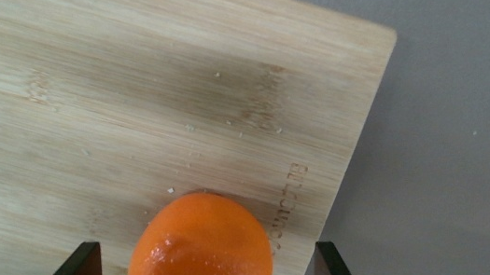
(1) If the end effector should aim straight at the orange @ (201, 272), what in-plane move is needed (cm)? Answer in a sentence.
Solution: The sideways and vertical offset from the gripper's axis to the orange @ (201, 272) is 0.4 centimeters to the left and 1.1 centimeters down.
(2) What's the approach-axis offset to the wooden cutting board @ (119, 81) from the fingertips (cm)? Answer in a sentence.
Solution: The remaining forward travel before the fingers are even with the wooden cutting board @ (119, 81) is 3.8 centimeters.
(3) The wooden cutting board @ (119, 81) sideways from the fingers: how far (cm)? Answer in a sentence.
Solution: Relative to the jaws, the side-to-side position of the wooden cutting board @ (119, 81) is 5.0 centimeters to the left.
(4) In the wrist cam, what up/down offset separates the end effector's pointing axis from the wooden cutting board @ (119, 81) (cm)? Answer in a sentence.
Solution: Viewed through the wrist-mounted camera, the wooden cutting board @ (119, 81) is displaced vertically from the gripper's boresight by 7.6 centimeters up.
